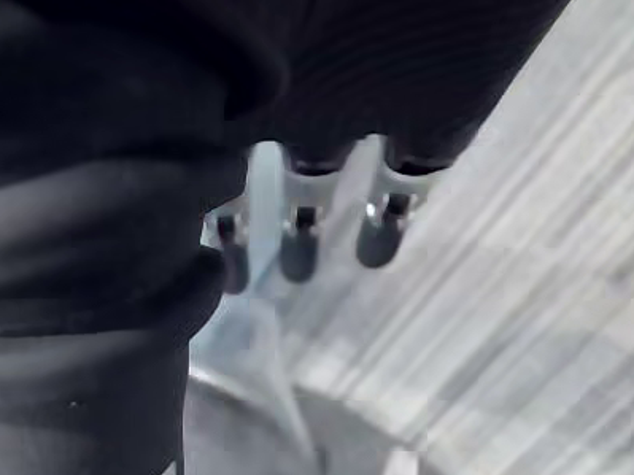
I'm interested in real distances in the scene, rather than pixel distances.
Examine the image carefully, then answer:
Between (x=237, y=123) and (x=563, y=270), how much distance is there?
0.57m

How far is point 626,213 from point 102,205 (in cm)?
60.5

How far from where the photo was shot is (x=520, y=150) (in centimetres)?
59.9

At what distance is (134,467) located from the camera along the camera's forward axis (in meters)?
0.07

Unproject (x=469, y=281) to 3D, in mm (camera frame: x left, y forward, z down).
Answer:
(-182, 601, 56)

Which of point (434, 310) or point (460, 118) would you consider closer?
point (460, 118)

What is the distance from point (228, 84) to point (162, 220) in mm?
20

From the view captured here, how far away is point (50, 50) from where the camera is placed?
1.78 inches

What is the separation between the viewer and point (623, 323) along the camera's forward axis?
0.54 metres

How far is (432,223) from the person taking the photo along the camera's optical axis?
0.63m

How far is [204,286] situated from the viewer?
6.8cm

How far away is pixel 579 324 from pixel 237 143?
57.1cm

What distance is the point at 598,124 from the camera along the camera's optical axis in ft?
1.87

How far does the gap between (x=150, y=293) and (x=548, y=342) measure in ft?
1.91

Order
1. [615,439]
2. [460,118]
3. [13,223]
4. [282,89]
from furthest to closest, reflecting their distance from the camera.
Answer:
[615,439] → [460,118] → [282,89] → [13,223]

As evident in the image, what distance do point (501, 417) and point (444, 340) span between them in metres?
0.11

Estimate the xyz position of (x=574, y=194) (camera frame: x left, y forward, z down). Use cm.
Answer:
(-27.9, 56.9, -4.4)

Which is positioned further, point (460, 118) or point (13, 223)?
point (460, 118)

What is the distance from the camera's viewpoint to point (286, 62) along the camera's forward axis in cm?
7.0

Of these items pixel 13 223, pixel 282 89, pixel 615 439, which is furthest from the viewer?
pixel 615 439

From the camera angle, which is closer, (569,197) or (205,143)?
(205,143)

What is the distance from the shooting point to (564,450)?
0.54 metres

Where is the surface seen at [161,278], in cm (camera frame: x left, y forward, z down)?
(2.1, 6.1, 0.5)
